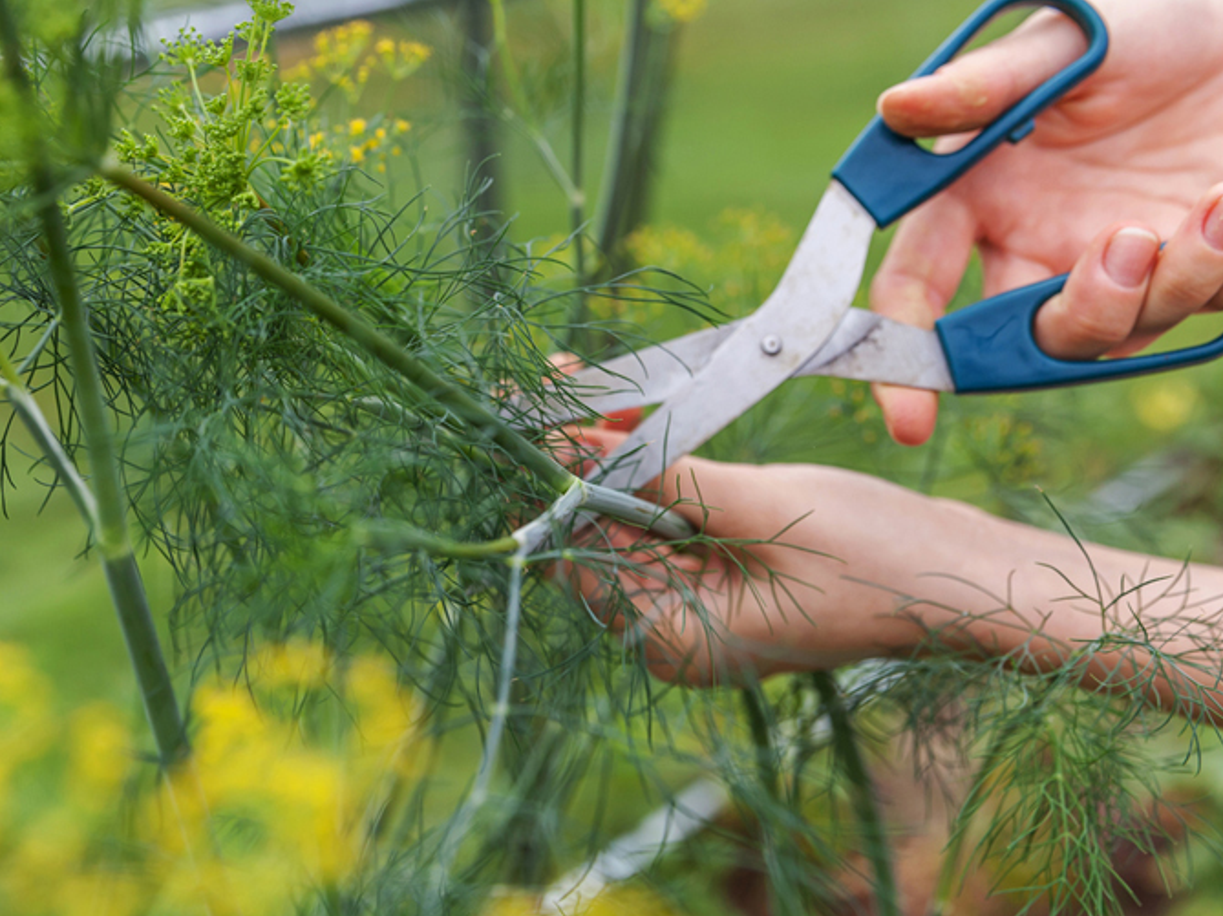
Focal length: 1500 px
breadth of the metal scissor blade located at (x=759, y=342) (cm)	2.0
